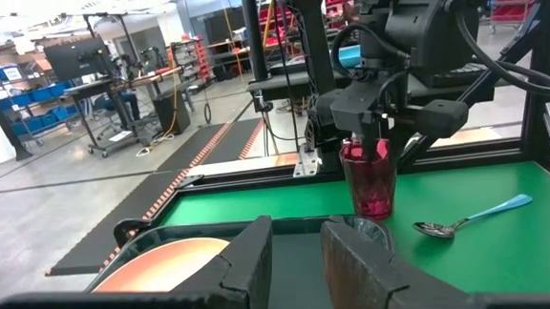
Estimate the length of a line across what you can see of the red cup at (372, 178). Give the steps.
Real span ≈ 6.8 cm
Opposite edges: (349, 185), (395, 172)
Apparent span = √((395 - 349)² + (185 - 172)²) = 48 px
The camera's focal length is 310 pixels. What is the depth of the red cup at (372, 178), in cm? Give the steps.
Depth = focal length × real span / apparent span = 310 × 6.8 / 48 = 43.9 cm
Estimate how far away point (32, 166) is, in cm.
443.7
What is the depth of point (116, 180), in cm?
319.8
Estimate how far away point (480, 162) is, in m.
0.56
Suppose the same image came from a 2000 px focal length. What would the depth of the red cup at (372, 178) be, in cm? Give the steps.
Depth = focal length × real span / apparent span = 2000 × 6.8 / 48 = 283.3 cm
